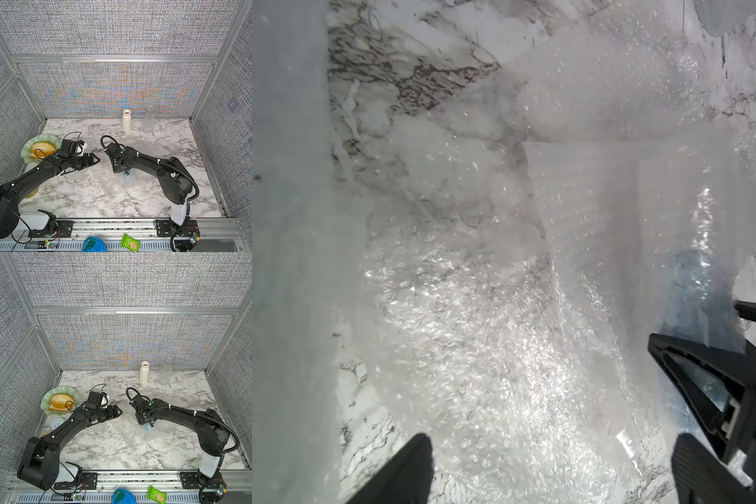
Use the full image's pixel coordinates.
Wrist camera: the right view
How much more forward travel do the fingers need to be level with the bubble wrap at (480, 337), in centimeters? 9.2 centimeters
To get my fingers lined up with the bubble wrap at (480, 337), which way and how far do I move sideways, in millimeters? Left 42 millimeters
